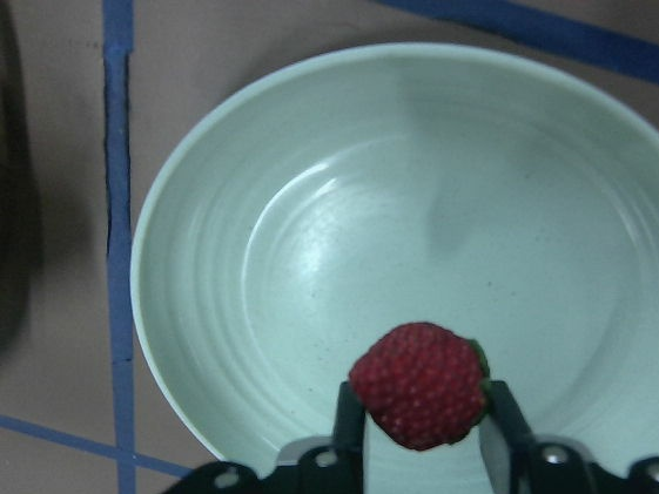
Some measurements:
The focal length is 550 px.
### how much further forward from the fingertips to the plate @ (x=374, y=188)
About 3.0 cm.

### Where does the plate sit, left or right, with respect to the gripper?
Left.

### Compute the up-down displacement of the plate from the gripper's pointing axis in the gripper frame.
Up by 6.3 cm.

